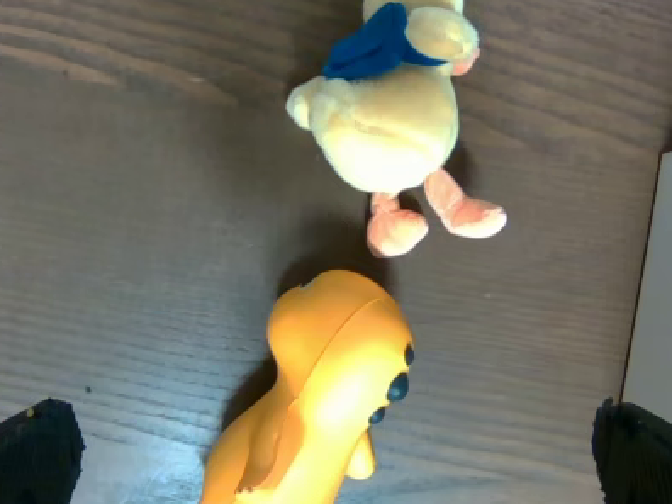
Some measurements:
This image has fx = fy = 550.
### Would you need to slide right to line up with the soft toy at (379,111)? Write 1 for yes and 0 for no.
1

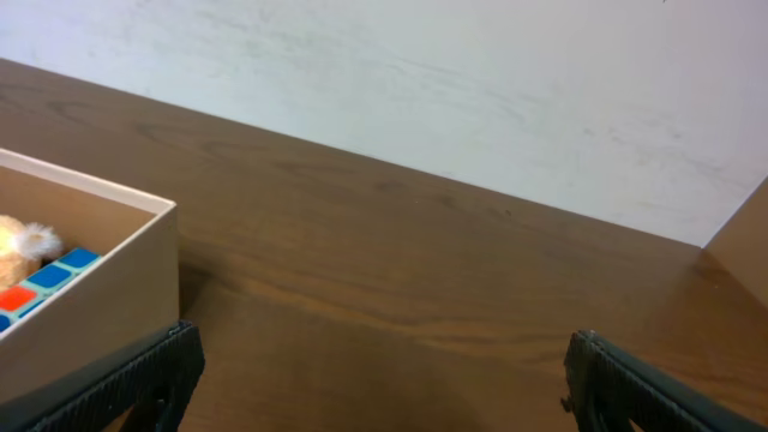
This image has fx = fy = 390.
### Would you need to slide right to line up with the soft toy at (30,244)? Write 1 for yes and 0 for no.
0

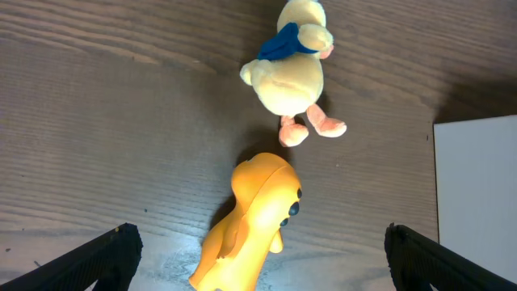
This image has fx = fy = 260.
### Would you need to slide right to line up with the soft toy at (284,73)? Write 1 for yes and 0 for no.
1

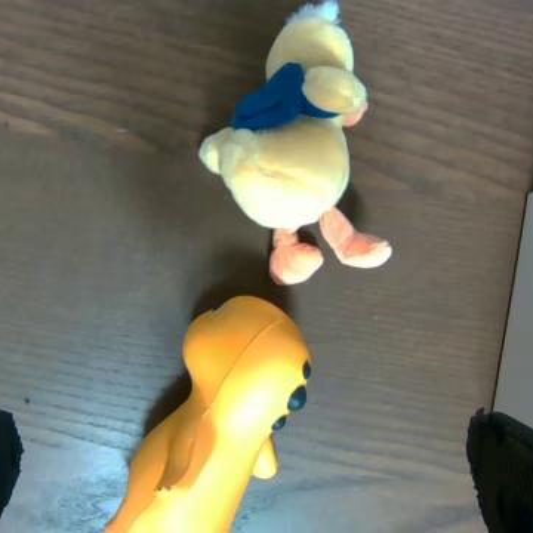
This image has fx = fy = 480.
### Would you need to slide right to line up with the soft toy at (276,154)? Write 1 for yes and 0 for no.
1

